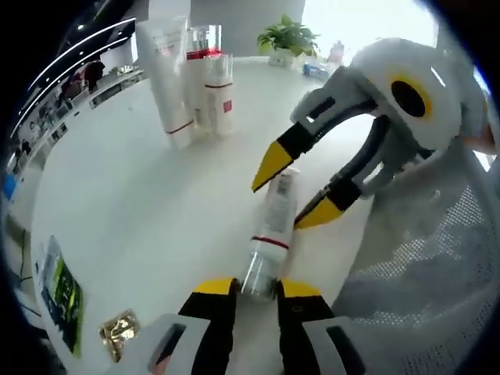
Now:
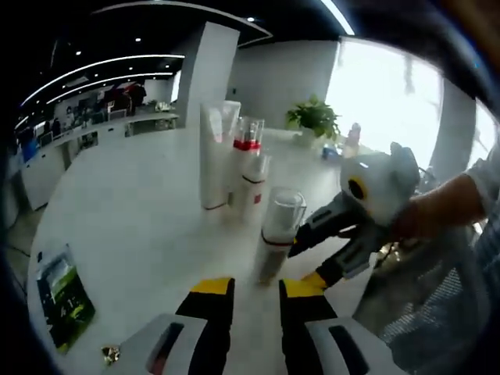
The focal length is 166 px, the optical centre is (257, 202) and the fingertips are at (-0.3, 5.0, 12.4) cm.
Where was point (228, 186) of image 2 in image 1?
[192, 103]
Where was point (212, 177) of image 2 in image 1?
[168, 94]
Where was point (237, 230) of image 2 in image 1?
[211, 147]
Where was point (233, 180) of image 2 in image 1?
[198, 95]
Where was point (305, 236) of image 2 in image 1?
[296, 139]
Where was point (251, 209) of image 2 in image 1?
[223, 119]
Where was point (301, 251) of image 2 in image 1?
[293, 160]
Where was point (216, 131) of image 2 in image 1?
[162, 45]
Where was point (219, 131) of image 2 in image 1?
[166, 45]
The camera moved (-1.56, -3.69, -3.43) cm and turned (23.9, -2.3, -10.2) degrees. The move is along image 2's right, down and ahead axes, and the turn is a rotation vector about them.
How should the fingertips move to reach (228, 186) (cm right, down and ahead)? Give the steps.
Same point in image 1: (192, 103)
Lens distortion: too large to triangulate
Depth: about 24.6 cm
Right of the camera = (x - centre x) * depth / focal length = (228 - 257) * 24.6 / 166 = -4.3 cm
Down from the camera = (y - centre y) * depth / focal length = (186 - 202) * 24.6 / 166 = -2.4 cm
Offset = (right, down, depth) - fingertips = (-4.3, -2.4, 24.6) - (-0.3, 5.0, 12.4) = (-4.0, -7.4, 12.2) cm
Would the fingertips close on that exact spot? no
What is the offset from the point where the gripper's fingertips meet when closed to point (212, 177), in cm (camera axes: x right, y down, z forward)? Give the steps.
Same point in image 1: (168, 94)
Lens distortion: too large to triangulate
Depth: about 21.4 cm
Right of the camera: about -6.0 cm
Down from the camera: about -3.3 cm
Offset = (right, down, depth) - fingertips = (-6.0, -3.3, 21.4) - (-0.3, 5.0, 12.4) = (-5.7, -8.3, 9.0) cm
Would the fingertips close on that exact spot? no
